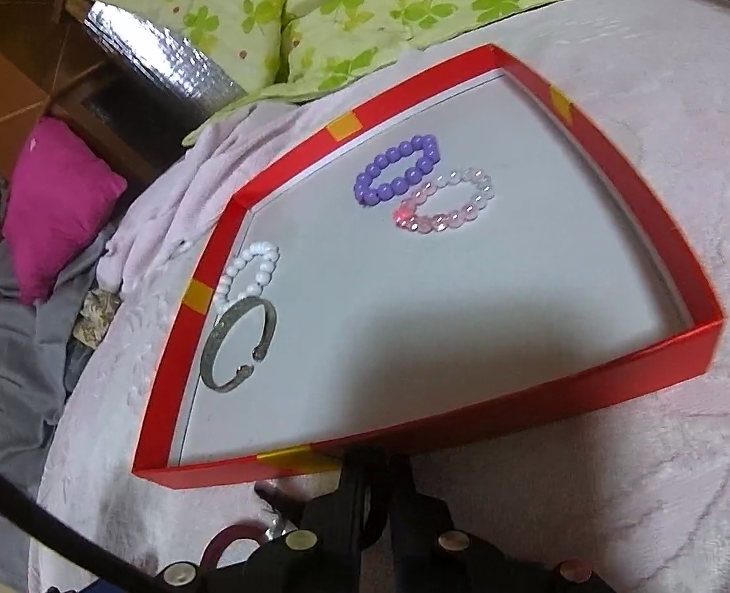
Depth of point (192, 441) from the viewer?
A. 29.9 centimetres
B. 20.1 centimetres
B. 20.1 centimetres
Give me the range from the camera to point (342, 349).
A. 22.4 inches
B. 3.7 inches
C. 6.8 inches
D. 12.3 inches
C. 6.8 inches
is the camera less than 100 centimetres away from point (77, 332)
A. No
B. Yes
B. Yes
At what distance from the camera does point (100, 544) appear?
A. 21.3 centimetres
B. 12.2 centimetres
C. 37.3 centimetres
A. 21.3 centimetres
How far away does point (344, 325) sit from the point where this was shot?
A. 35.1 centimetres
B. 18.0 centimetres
B. 18.0 centimetres
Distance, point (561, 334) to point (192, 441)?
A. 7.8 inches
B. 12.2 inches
A. 7.8 inches
